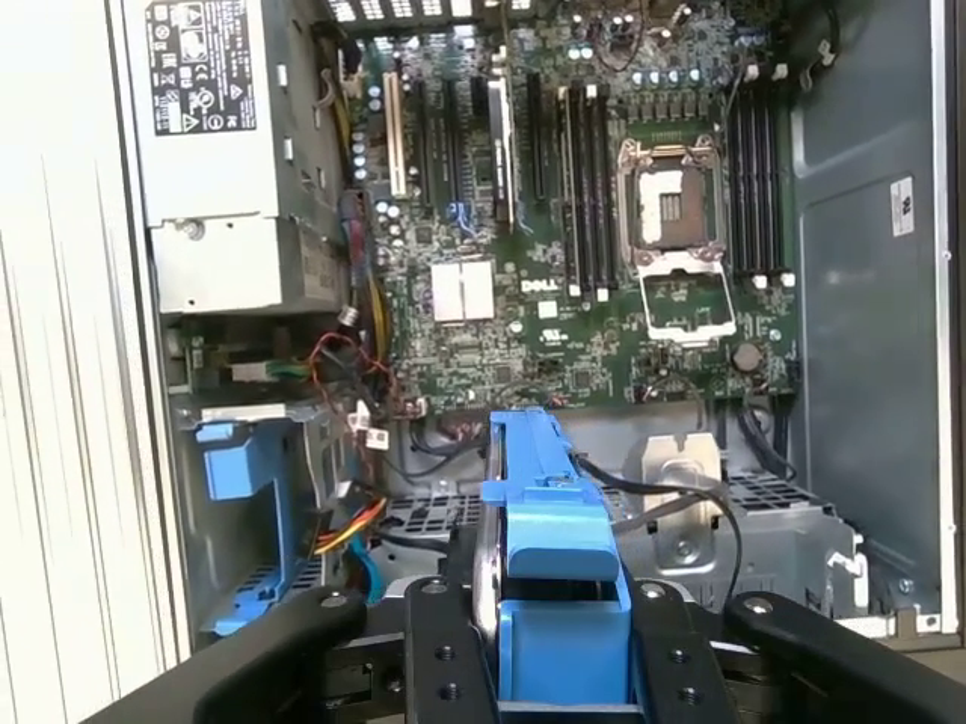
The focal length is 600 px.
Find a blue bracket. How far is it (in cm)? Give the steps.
Pixel: (565, 649)
Edges: (504, 562), (617, 552)
Span in pixels = √((617 - 504)² + (562 - 552)²) = 113 px
True span ≈ 1.9 cm
Depth = focal length · true span / span in pixels = 600 · 1.9 / 113 = 10.1 cm
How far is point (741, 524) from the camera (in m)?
0.379
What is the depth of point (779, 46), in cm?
43.7
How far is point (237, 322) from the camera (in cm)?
37.0
